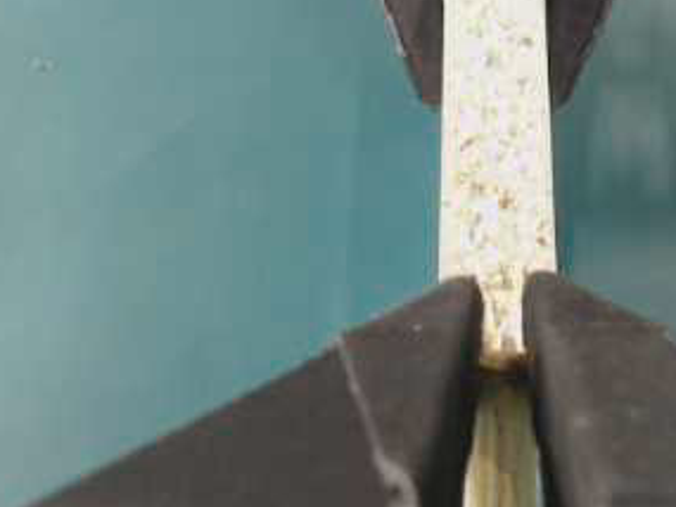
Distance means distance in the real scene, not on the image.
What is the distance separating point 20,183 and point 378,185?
0.219ft

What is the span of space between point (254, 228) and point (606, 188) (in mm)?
64

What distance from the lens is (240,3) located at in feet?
1.062

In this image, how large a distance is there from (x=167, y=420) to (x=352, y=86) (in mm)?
84

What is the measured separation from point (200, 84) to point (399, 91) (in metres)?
0.039

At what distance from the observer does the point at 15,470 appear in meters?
0.248

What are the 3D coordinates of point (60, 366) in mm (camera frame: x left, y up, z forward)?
(46, -19, 262)

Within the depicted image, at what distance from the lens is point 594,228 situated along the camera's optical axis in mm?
270

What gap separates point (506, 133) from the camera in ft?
0.702

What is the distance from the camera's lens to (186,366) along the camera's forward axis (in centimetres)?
25.8

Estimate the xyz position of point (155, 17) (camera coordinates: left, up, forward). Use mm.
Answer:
(37, 49, 323)

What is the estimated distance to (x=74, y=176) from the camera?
0.293 metres

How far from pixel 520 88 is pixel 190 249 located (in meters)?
0.080

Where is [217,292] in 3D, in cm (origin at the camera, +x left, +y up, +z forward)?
(2.1, -0.7, 26.9)

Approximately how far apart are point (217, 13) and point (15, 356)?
0.305 feet

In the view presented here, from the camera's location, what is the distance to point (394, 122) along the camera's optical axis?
294mm

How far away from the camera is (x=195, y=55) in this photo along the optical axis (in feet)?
1.029

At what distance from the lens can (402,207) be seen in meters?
0.278
